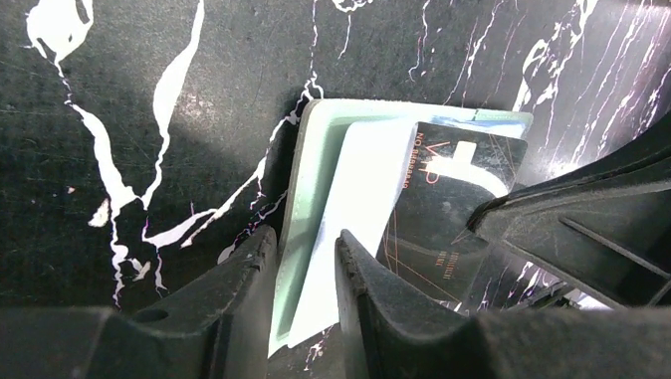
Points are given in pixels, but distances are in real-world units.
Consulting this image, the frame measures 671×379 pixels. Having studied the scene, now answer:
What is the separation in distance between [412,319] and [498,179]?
0.488ft

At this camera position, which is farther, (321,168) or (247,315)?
(321,168)

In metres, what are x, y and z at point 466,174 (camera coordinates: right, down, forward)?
(0.057, -0.007, 0.192)

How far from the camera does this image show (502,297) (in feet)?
1.221

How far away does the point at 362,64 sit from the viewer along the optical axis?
146 millimetres

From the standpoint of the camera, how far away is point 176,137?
11.1 centimetres

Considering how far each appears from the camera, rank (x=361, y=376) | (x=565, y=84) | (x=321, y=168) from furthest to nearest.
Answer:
(x=565, y=84)
(x=321, y=168)
(x=361, y=376)

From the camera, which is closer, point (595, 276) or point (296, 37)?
point (296, 37)

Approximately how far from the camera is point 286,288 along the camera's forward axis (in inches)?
6.13

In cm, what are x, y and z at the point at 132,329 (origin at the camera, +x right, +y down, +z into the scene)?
(-1.9, 1.3, 4.0)

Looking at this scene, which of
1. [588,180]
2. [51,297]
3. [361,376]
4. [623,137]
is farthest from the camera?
[623,137]

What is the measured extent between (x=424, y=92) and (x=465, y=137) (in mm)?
29

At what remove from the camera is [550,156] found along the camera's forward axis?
304 mm

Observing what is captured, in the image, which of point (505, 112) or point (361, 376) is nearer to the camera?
point (361, 376)

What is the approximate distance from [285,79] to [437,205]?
0.316 feet

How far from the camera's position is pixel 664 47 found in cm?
37.7

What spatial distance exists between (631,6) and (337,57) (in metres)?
0.258

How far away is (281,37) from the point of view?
0.120m

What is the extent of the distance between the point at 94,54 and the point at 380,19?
0.090 metres

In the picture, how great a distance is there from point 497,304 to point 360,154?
0.277m

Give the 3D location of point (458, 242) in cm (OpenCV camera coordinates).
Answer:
(5.6, 2.4, 20.3)

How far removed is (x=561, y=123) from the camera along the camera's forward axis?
0.962 ft

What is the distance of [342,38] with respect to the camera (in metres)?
0.135
